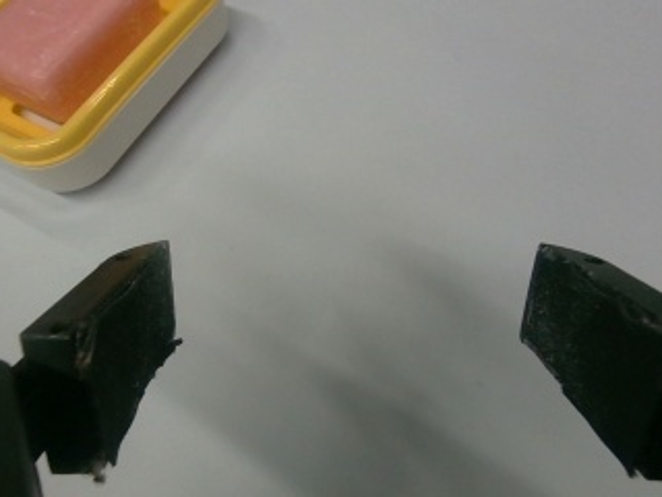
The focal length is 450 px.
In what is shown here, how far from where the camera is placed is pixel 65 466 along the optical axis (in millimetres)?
66

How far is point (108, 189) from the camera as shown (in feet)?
0.646

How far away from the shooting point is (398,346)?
6.61 inches

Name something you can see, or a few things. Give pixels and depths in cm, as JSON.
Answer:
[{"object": "dish", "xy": [73, 141], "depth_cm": 16.7}]

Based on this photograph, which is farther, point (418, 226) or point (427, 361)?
point (418, 226)

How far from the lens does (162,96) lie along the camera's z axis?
198mm

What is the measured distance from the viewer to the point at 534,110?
0.216m

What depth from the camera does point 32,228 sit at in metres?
0.189

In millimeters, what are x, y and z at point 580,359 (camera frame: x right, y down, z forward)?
(43, 19, 81)

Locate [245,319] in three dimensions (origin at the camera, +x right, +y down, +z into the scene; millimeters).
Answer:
(-33, 28, 172)

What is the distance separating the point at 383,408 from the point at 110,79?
165 mm

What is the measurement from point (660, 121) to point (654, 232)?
6.1 cm

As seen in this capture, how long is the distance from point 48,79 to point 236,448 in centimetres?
16.2

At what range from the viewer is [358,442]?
0.505 ft

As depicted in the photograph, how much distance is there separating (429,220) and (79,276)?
0.147 metres

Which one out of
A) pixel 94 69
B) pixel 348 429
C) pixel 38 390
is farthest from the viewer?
pixel 94 69

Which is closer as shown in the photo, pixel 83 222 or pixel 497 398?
pixel 497 398

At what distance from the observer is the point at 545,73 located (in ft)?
0.743
